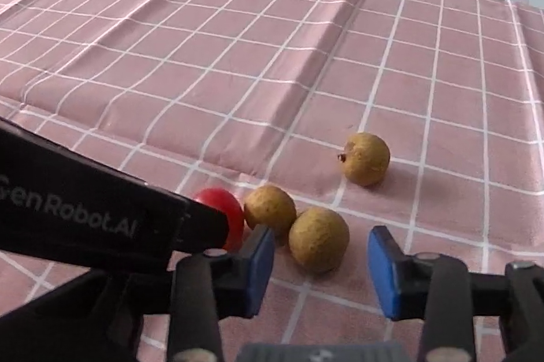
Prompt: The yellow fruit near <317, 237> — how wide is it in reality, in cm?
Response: Around 2.5 cm across.

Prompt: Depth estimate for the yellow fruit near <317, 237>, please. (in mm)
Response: Maybe 173 mm.

